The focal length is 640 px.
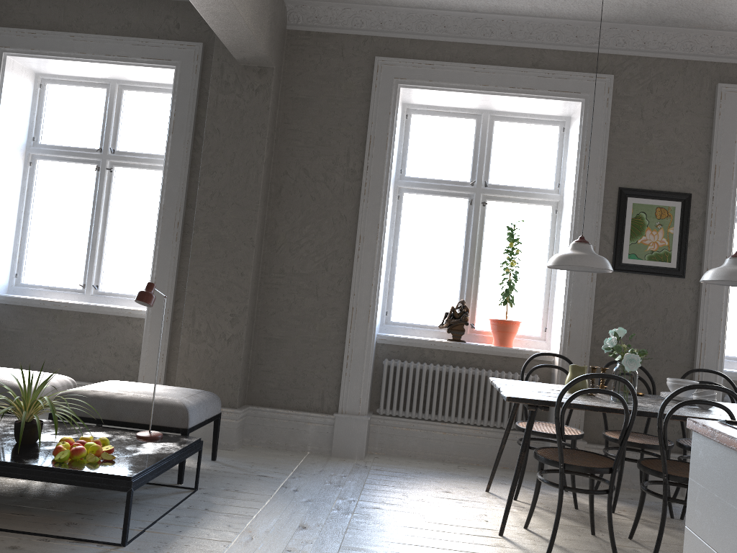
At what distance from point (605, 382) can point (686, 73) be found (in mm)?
2341

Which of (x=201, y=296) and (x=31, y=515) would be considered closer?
(x=31, y=515)

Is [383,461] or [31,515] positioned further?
[383,461]

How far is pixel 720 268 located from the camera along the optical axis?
3.61m

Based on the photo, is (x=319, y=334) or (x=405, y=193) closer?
(x=319, y=334)

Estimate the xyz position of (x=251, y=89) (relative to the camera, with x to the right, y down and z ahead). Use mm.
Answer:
(-1052, -1360, 4641)

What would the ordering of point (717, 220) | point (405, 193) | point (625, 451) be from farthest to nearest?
point (405, 193) > point (717, 220) > point (625, 451)

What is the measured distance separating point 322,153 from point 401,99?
0.76m

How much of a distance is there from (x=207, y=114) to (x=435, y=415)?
2.79 meters

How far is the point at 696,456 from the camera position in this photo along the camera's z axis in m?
2.12

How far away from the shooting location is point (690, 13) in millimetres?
4317

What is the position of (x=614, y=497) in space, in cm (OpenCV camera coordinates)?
(135, 137, 394)

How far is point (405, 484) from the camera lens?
4080 mm

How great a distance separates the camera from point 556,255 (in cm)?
368

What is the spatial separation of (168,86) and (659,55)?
387cm

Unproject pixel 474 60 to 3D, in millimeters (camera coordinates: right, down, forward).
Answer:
(588, -1617, 4765)

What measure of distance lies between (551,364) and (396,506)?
1508 millimetres

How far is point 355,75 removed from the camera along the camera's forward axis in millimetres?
4809

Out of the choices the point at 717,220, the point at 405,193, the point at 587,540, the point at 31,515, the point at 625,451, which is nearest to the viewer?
the point at 31,515

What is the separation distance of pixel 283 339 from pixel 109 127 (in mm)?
2357

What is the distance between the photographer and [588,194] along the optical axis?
4643mm

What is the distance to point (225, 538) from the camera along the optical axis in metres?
2.91

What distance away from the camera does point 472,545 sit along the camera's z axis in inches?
124
